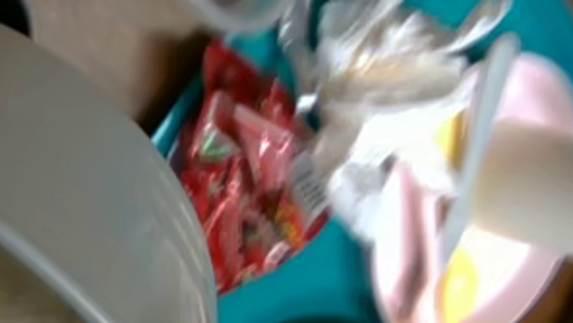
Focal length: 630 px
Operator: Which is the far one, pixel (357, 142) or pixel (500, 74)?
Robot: pixel (500, 74)
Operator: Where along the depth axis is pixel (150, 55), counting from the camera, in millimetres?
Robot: 263
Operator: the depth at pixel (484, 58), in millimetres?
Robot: 349
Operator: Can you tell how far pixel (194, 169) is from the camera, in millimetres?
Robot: 264
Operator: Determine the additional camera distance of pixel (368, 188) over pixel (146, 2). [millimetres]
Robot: 44
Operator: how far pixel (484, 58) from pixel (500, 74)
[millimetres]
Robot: 12
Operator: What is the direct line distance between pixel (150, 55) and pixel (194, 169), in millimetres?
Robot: 52
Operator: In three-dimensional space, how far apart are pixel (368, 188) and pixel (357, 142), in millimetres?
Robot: 27
